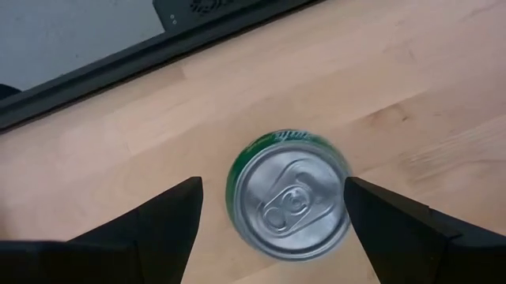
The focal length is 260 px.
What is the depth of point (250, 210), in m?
0.114
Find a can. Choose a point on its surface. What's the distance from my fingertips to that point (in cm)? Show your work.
Where the fingertips would meet: at (278, 188), depth ~ 11.0 cm
Can: at (290, 170), depth ~ 11.2 cm
Forward = object depth - fingertip depth = 11.2 - 11.0 = 0.2 cm
Right of the fingertips ~ 0.5 cm
Down from the fingertips ~ -0.7 cm
Straight-line distance = sqrt(forward**2 + right**2 + down**2) = sqrt(0.2**2 + 0.5**2 + (-0.7)**2) = 0.9 cm
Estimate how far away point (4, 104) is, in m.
0.230
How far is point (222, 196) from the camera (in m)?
0.239
